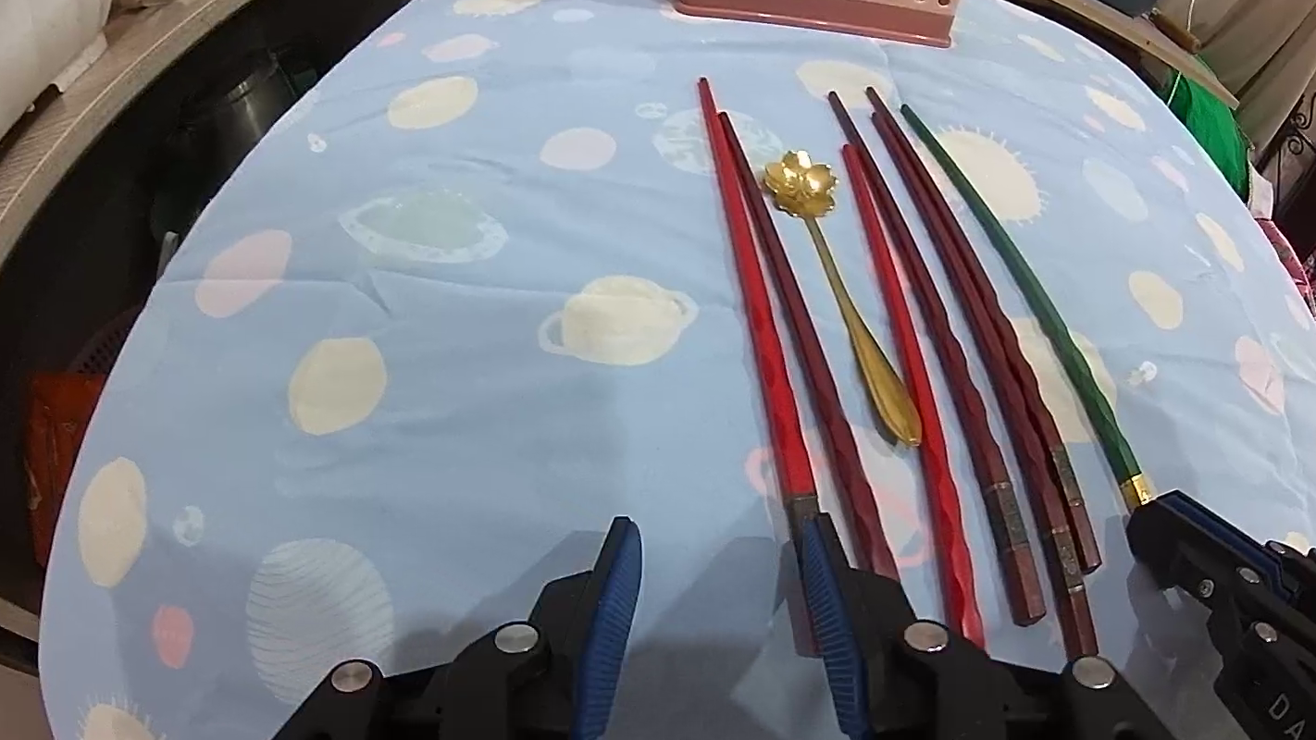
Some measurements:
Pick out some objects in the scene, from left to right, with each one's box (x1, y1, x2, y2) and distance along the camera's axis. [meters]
red chopstick: [700, 79, 816, 516]; 0.141 m
dark red chopstick: [718, 112, 900, 580]; 0.137 m
gold flower spoon: [764, 152, 922, 447]; 0.195 m
dark red chopstick: [829, 93, 1046, 625]; 0.125 m
red chopstick: [842, 144, 986, 648]; 0.128 m
dark red chopstick: [875, 113, 1098, 658]; 0.124 m

